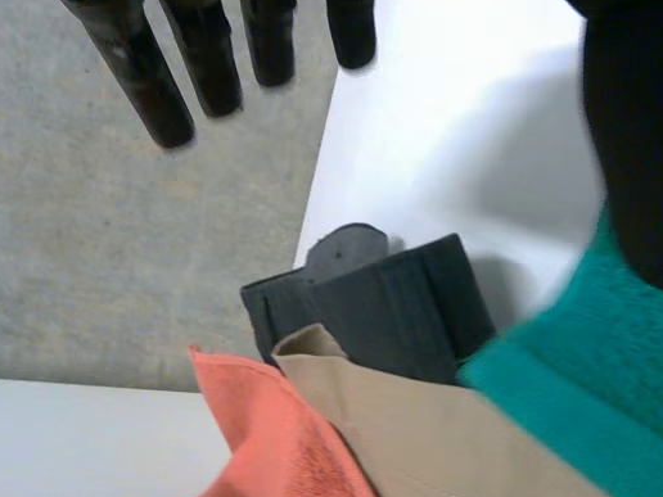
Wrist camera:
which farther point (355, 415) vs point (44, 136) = point (44, 136)
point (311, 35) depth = 581 mm
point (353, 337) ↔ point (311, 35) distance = 495 mm
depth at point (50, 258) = 580 mm
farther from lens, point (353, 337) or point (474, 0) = point (474, 0)
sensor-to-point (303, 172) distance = 620 mm
